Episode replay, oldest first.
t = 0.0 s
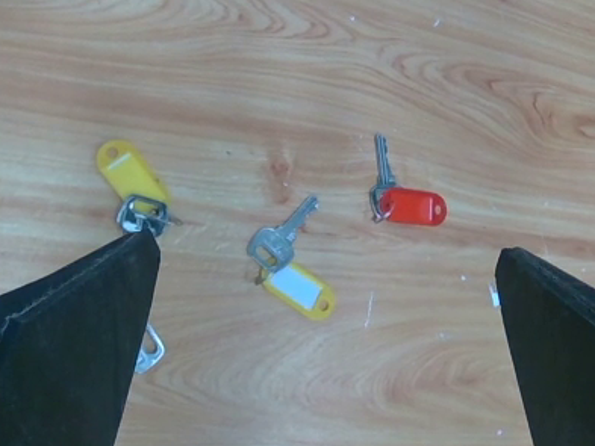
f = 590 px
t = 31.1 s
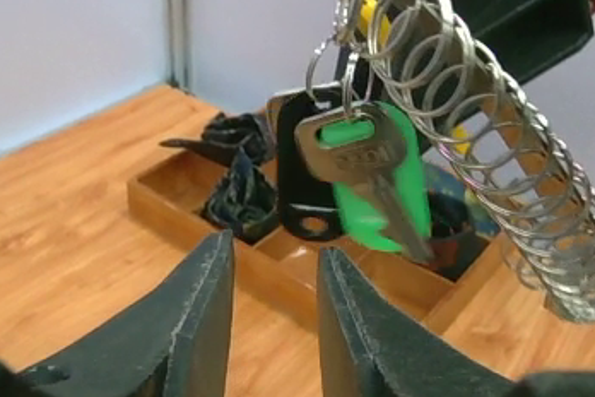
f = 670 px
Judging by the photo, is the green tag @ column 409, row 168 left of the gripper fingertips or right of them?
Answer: Right.
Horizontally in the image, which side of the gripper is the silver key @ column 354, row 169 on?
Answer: Right.
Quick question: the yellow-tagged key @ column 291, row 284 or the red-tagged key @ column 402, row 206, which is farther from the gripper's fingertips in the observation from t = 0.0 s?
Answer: The red-tagged key.
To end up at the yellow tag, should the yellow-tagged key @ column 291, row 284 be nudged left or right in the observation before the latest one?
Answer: Left.
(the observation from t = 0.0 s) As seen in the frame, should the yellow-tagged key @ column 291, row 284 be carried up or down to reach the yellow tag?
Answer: Up.
